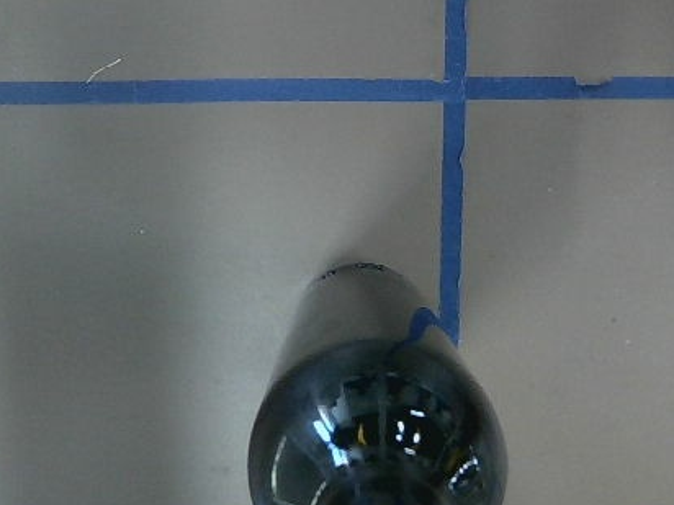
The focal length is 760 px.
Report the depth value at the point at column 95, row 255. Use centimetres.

35.3 centimetres.

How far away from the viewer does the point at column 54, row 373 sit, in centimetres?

36.3 centimetres.

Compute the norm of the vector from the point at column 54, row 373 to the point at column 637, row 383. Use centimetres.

27.9 centimetres.

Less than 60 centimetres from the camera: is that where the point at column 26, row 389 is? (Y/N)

Y.

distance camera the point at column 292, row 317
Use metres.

0.357 metres.

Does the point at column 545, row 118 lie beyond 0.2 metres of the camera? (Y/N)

Y.

